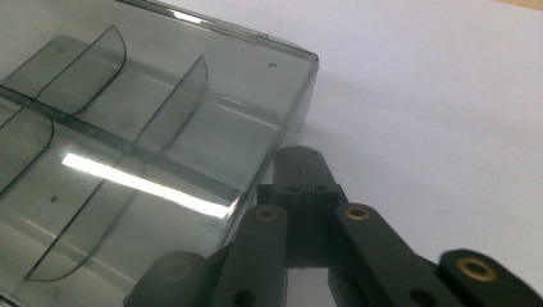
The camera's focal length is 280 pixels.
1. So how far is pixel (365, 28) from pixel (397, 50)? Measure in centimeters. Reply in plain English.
~2.8 centimetres
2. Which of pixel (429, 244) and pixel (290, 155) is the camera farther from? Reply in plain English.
It's pixel (429, 244).
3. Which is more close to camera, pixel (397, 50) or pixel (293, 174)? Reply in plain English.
Should be pixel (293, 174).
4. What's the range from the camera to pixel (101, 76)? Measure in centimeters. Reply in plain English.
About 16.7 centimetres.
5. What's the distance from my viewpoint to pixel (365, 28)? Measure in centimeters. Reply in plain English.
About 19.5 centimetres.
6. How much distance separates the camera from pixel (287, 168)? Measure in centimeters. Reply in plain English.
Approximately 8.9 centimetres.
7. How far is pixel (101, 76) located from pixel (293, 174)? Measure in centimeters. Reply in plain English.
The distance is about 14.7 centimetres.
